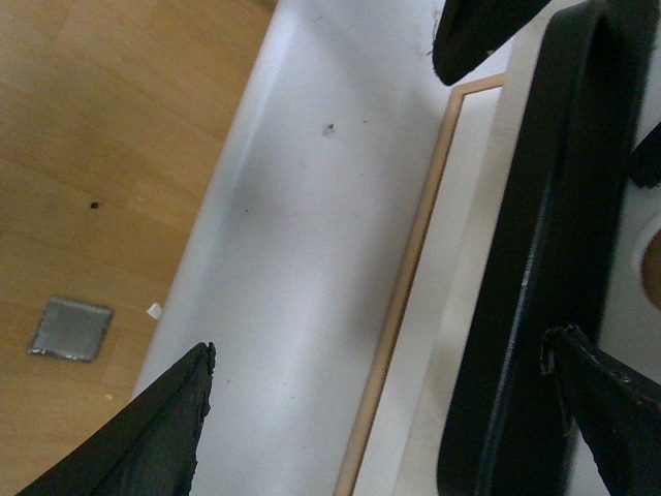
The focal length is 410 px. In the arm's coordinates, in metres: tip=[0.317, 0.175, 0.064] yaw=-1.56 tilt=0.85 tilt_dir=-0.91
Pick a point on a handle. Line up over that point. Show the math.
Handle: pixel (533, 270)
Going straight down, the gripper lands at: (11, 238)
Error right in the image ≈ 0.036 m
Error up in the image ≈ 0.019 m (as if seen from straight overhead; perspective puts the point's pixel below the landing spot)
Image right, in the arm's axes = (cos(yaw), sin(yaw)) = (cos(-1.56), sin(-1.56)) = (0.011, -1.000)
Image up, in the arm's axes = (-sin(yaw), cos(yaw)) = (1.000, 0.011)
Move = error right × image right + error up × image up = 0.036 × (0.011, -1.000) + 0.019 × (1.000, 0.011) = (0.019, -0.036) m
Target = tip + move = (0.317, 0.175) + (0.019, -0.036) = (0.336, 0.139) m
Distance to move = √(0.019² + (-0.036)²) = 0.041 m
Lined up before moving (within 0.02 m)? 0.041 ≥ 0.02, so no
